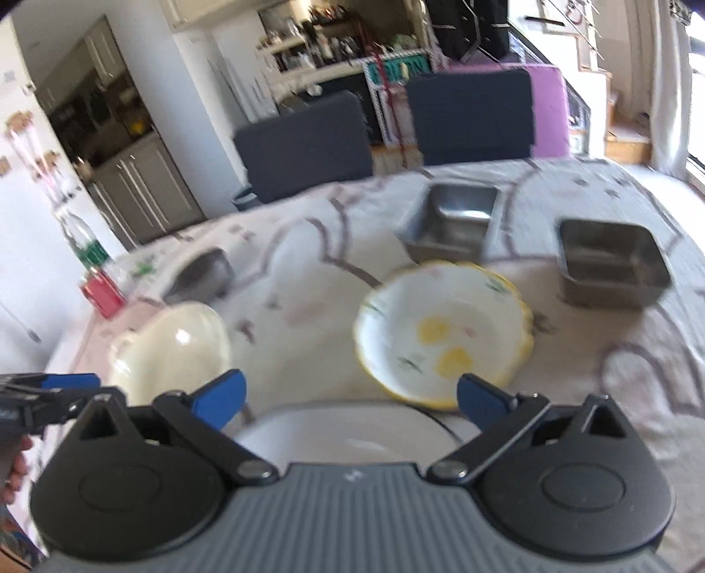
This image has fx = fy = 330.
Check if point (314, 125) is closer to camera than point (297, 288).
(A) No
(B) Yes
(A) No
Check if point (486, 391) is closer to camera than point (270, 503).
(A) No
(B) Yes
(A) No
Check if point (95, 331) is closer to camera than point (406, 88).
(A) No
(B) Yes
(B) Yes
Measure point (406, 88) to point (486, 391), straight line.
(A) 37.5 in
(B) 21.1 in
(A) 37.5 in
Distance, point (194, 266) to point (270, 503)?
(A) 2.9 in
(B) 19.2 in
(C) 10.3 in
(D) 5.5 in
(B) 19.2 in
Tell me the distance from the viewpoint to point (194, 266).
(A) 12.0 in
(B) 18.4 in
(B) 18.4 in
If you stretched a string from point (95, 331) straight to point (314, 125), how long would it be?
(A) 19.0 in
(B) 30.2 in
(B) 30.2 in
